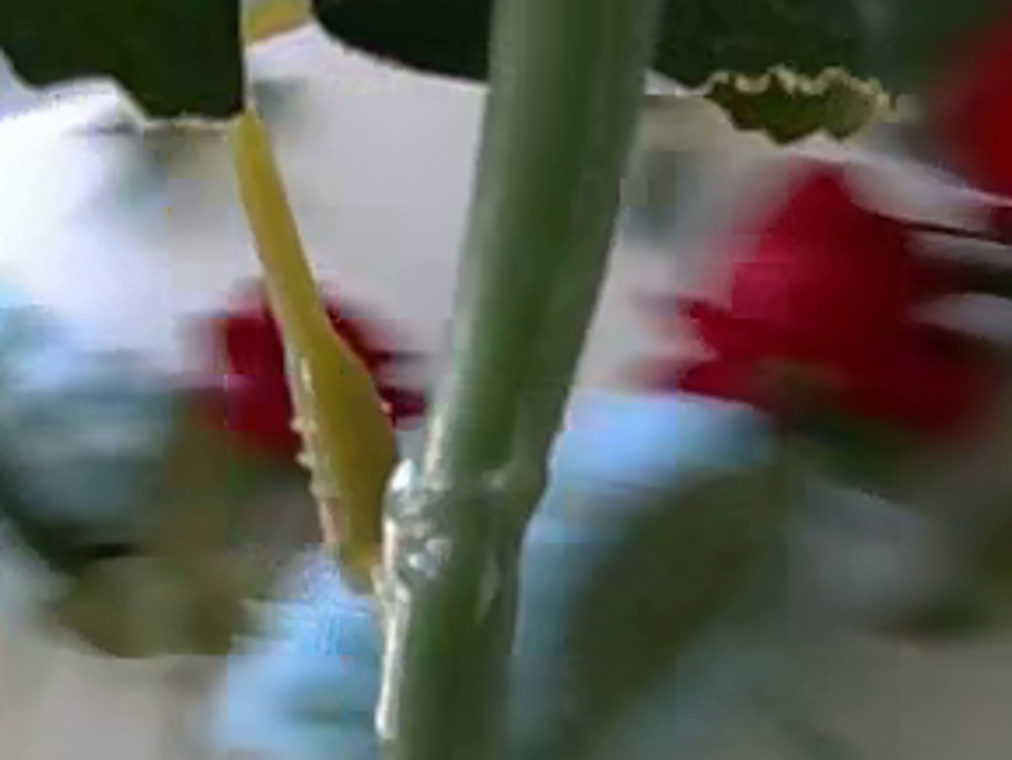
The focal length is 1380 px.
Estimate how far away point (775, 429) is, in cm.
35.2
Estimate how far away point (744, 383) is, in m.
0.35
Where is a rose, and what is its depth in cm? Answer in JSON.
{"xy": [824, 299], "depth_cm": 33.4}
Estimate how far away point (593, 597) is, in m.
0.37
